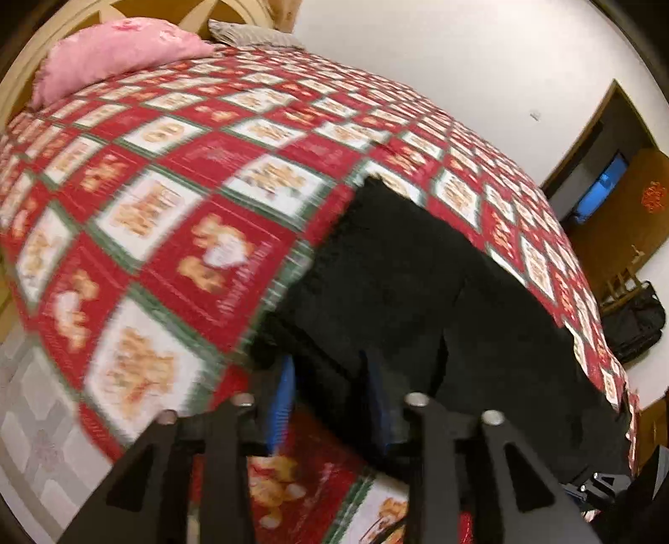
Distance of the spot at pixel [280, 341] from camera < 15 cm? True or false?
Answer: true
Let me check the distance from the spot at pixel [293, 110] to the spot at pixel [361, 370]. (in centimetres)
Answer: They're about 41.6 cm apart.
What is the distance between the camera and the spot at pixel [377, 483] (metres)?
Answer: Maybe 0.114 m.
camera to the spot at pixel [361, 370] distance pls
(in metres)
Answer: Roughly 0.110 m.
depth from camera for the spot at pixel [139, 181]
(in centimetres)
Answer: That's 17.4 cm.
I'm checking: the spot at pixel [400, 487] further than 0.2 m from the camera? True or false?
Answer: false
